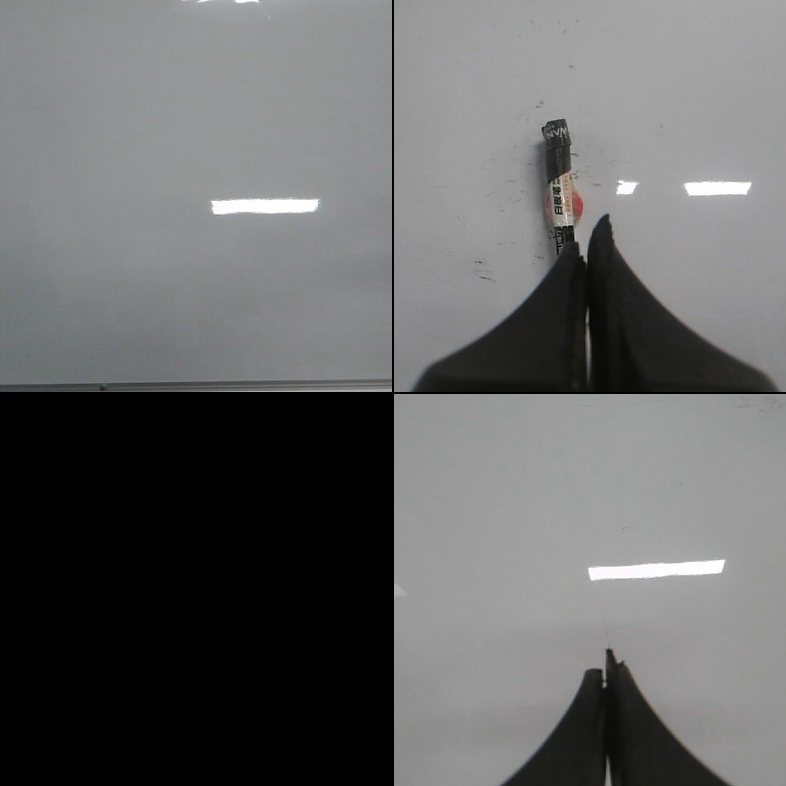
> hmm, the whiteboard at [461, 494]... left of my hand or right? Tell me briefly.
Should be left.
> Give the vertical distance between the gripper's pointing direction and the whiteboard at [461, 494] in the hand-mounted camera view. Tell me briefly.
I'd say 2.3 centimetres up.
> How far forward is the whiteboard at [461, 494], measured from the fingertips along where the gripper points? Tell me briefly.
Something like 23.8 centimetres.
